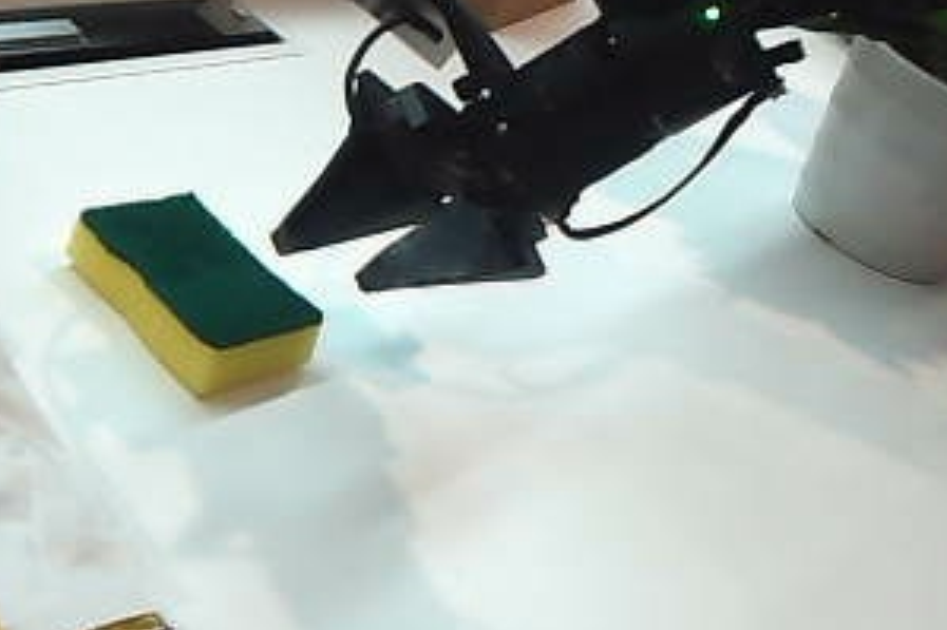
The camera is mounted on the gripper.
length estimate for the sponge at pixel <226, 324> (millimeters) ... 110
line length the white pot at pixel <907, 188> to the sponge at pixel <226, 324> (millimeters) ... 512
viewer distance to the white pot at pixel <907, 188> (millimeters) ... 909
